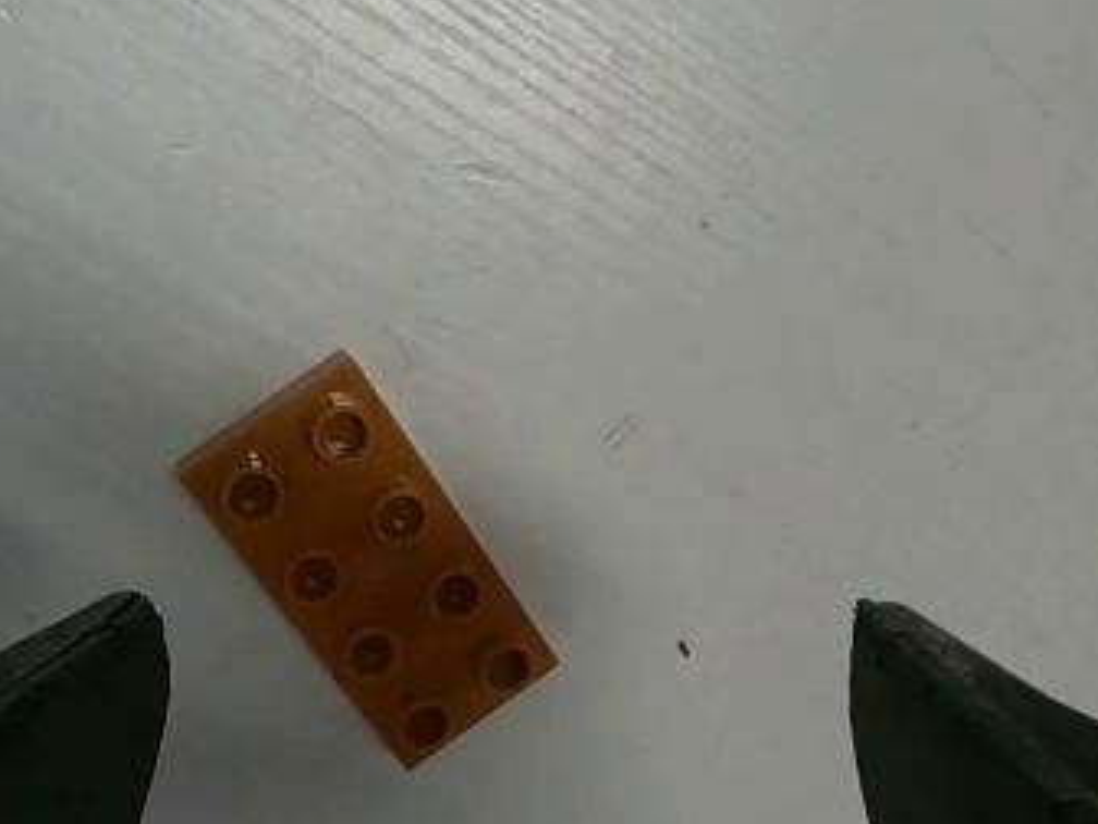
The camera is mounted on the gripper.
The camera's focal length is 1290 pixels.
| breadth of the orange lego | 30 millimetres. |
